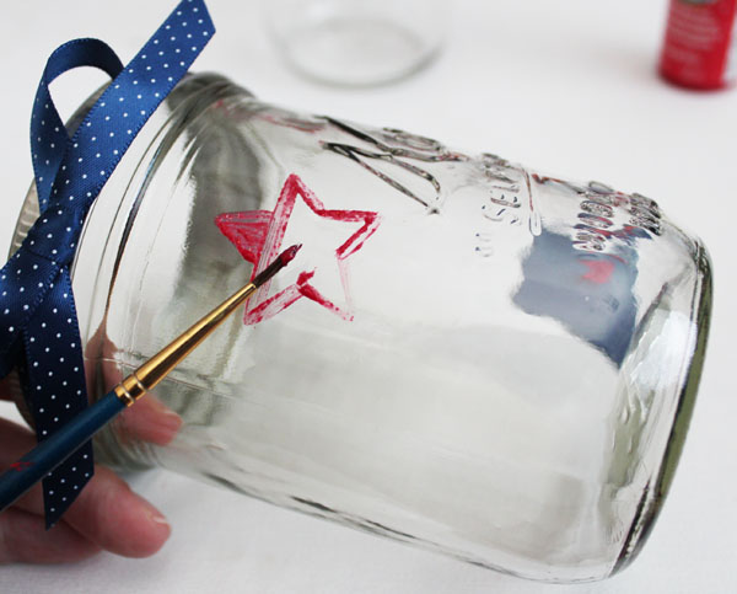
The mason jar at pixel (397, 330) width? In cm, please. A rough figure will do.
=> ~7 centimeters
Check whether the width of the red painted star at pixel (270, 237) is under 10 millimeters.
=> Nope
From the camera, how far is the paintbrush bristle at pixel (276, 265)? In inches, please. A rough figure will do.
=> ~11 inches
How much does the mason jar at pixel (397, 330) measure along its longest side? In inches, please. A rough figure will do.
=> ~5 inches
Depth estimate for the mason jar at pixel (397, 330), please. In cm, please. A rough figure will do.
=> ~28 centimeters
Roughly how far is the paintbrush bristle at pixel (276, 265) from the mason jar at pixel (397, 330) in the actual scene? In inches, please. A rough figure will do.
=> ~1 inch
